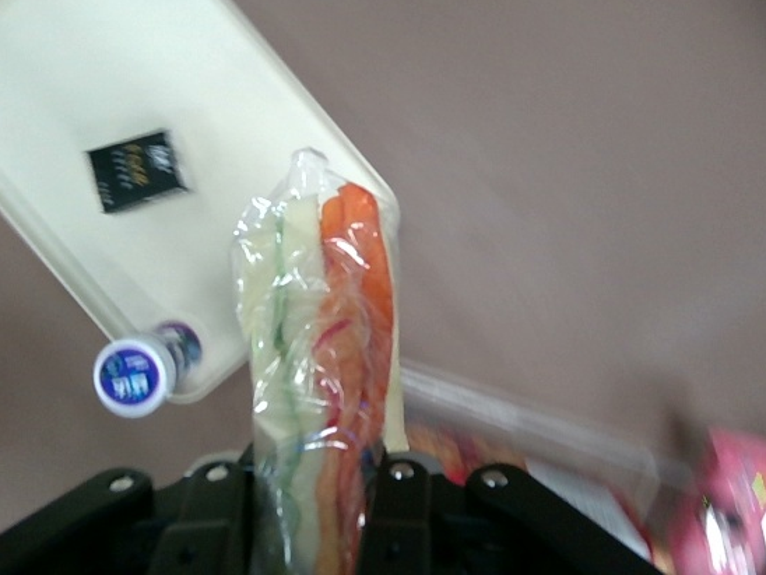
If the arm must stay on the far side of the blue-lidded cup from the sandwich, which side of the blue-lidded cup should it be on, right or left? left
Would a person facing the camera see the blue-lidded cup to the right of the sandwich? yes
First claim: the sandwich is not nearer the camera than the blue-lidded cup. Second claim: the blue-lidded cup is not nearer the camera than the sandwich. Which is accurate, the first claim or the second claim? the second claim
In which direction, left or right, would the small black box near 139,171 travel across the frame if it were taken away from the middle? left
